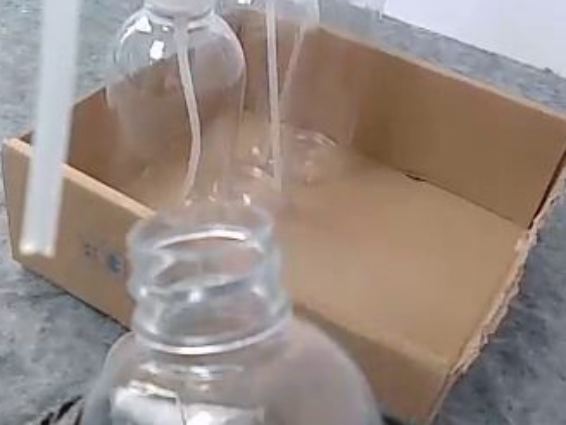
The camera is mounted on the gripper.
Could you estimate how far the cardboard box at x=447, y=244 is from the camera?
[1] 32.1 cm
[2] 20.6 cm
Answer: 1
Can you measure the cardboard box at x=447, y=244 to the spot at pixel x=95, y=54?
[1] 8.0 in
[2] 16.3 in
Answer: 1
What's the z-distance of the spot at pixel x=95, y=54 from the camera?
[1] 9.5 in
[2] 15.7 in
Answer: 2
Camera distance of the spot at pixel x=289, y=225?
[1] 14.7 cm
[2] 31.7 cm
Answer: 2
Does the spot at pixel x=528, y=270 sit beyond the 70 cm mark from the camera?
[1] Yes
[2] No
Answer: 2
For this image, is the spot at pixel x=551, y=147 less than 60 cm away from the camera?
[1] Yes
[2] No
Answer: 1
